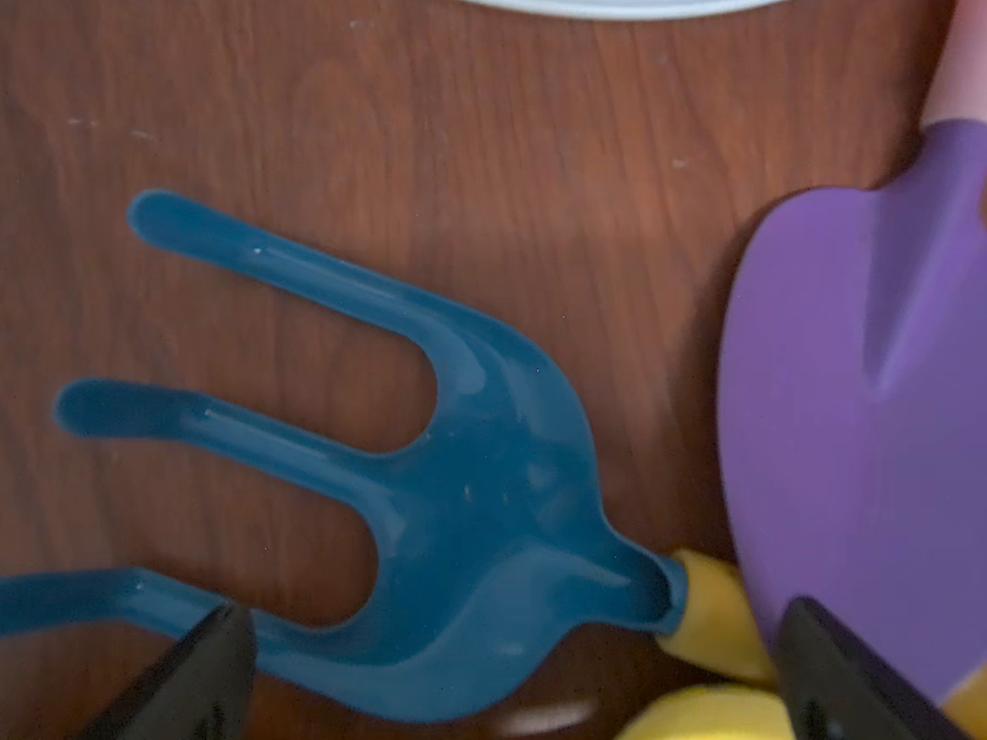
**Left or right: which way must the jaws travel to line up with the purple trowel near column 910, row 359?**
Right

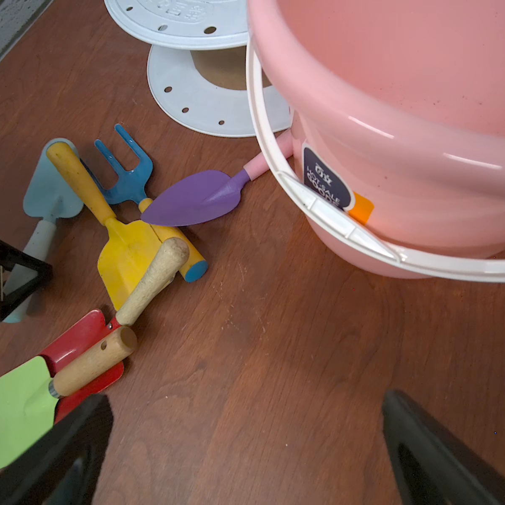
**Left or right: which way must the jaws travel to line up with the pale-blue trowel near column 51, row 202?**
Left

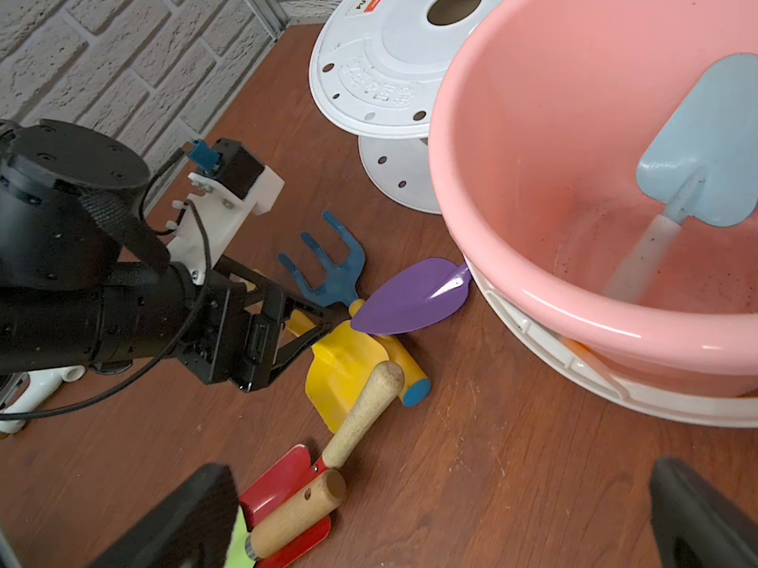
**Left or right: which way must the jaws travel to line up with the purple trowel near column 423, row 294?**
Left

